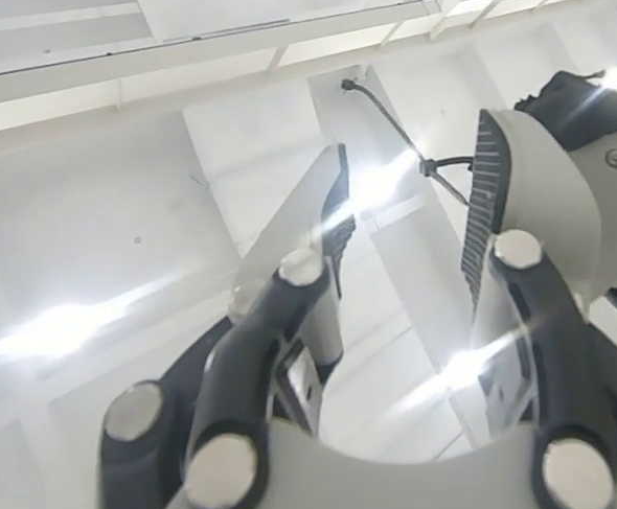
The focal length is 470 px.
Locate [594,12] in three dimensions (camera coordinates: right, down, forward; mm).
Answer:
(4123, -3454, 5510)

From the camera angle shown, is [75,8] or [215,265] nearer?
[75,8]

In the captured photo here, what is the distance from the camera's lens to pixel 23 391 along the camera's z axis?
181.34 inches

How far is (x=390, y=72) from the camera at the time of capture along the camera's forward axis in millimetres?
5360

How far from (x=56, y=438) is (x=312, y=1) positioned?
4.59 metres

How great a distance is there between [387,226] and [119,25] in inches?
126.84

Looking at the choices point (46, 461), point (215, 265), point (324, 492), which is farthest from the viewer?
point (215, 265)

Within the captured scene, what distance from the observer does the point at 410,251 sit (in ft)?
16.54

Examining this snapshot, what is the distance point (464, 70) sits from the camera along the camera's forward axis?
17.627ft

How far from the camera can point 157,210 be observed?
4.99 meters

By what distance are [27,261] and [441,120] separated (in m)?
4.26

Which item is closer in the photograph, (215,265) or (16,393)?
(16,393)

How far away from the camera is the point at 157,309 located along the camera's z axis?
5.05m

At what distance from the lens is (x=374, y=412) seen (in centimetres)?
486.5

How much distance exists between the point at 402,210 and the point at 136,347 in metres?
2.83

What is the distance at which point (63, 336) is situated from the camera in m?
4.73

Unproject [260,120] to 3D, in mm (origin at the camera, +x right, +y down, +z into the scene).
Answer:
(-505, -1514, 5209)
